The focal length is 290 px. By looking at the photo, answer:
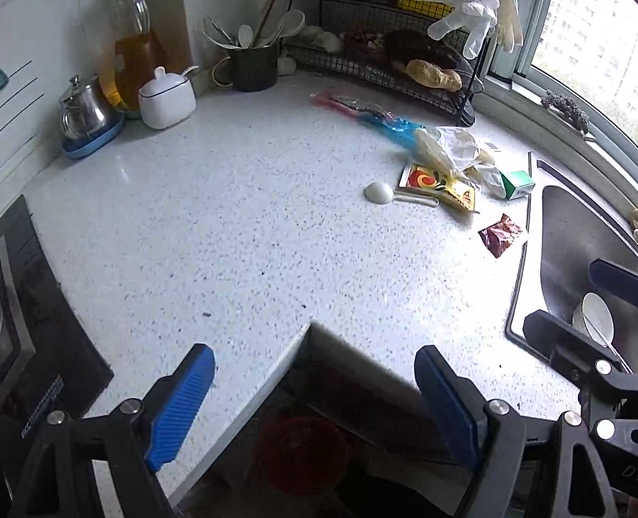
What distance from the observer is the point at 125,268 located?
232 millimetres

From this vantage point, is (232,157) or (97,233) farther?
(232,157)

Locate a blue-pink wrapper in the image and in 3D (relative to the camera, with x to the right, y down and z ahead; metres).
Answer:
(375, 116), at (0.082, -0.206, 0.379)

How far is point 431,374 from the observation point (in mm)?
90

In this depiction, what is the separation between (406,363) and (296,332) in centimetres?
8.6

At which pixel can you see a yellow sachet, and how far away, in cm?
(443, 184), 30.6 cm

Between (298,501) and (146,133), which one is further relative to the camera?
(298,501)

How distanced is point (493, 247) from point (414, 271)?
10.5cm

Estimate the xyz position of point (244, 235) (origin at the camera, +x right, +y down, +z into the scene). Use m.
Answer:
(-0.068, -0.021, 0.261)

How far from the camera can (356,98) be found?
44.7cm

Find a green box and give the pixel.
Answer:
(518,184)

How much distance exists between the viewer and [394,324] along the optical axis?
0.219 m

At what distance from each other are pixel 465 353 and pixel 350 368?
0.097m

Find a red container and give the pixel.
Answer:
(304, 454)

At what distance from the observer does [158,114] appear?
34.3 cm

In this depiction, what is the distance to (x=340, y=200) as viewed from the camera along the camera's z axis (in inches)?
11.53

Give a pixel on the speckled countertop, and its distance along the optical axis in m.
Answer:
(237,234), 0.261 m

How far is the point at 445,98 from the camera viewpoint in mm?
407

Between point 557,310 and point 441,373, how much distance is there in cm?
26.4

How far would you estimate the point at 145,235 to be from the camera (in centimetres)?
25.5

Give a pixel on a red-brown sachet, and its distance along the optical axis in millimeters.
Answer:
(501, 235), 278 millimeters

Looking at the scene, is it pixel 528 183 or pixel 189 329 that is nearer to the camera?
pixel 189 329

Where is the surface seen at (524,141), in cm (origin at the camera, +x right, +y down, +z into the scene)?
(41.3, -23.9, 44.2)
